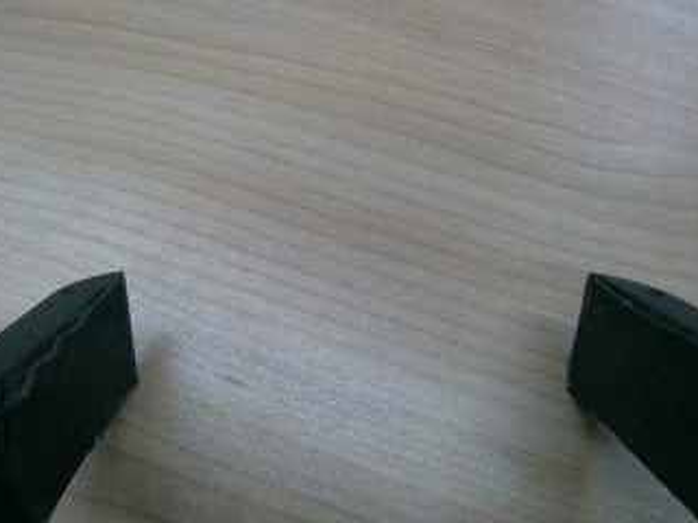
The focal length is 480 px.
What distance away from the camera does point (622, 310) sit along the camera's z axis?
7.8cm

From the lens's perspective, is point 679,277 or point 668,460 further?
point 679,277

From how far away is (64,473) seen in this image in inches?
2.32

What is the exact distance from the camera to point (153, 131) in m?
0.122

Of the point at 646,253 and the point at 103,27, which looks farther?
the point at 103,27

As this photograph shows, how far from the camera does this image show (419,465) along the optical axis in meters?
0.090

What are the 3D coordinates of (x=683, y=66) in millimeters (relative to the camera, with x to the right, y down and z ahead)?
(97, -57, 146)

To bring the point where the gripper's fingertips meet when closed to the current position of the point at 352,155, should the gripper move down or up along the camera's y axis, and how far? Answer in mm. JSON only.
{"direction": "up", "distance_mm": 34}

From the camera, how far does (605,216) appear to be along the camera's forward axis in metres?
0.119

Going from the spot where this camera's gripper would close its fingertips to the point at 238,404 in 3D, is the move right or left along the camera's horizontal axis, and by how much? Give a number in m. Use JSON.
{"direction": "left", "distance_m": 0.021}

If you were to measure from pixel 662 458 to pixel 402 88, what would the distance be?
0.342ft

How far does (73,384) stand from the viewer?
61 mm

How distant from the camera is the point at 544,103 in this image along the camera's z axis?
0.136 meters

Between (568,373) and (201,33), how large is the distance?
135mm

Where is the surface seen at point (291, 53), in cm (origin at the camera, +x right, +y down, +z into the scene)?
(-1.7, -6.2, 13.9)

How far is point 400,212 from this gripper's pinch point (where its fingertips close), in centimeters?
2.3

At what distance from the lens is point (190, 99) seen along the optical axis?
0.128 metres

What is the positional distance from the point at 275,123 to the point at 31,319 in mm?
84

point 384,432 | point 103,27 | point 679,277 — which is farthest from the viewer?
point 103,27

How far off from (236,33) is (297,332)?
3.83 inches

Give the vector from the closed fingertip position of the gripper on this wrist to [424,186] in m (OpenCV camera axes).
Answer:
(0.019, -0.025, 0.007)

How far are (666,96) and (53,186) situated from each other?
0.548 feet

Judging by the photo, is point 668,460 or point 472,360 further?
point 472,360

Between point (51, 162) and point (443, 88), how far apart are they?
10.8 centimetres

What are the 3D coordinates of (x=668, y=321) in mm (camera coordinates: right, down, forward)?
(45, 9, 71)

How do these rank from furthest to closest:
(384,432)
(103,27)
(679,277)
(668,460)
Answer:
(103,27)
(679,277)
(384,432)
(668,460)

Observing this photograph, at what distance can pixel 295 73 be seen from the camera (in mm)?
136
